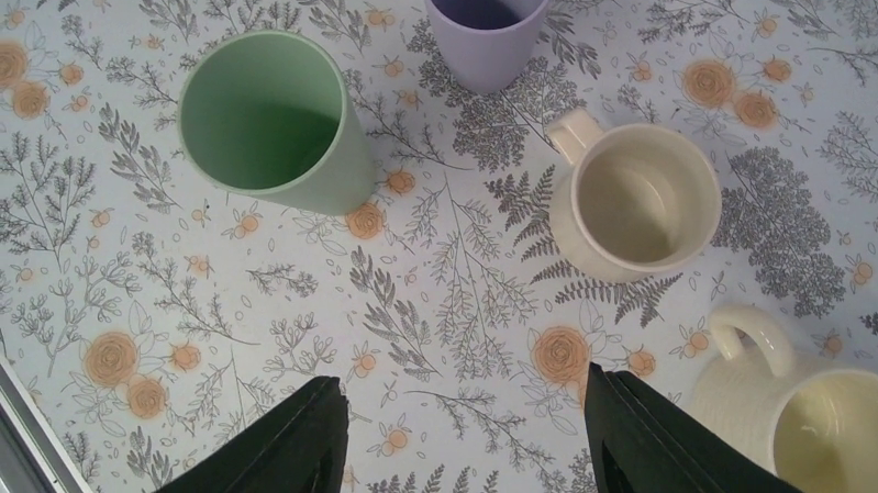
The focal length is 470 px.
If the image is given a quarter turn counterclockwise, would the mint-green tumbler at pixel (269, 130) end up above or below the cream mug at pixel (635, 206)? Answer in JSON.
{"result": "below"}
Which gripper side, right or left, should face away from the cream mug for a sideways push, as the camera sees it? Answer in JSON.
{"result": "left"}
Using pixel coordinates with the origin at the top-left corner, does the lavender tumbler at pixel (487, 1) have a smaller x value than the mint-green tumbler at pixel (269, 130)? Answer in JSON.
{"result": "no"}
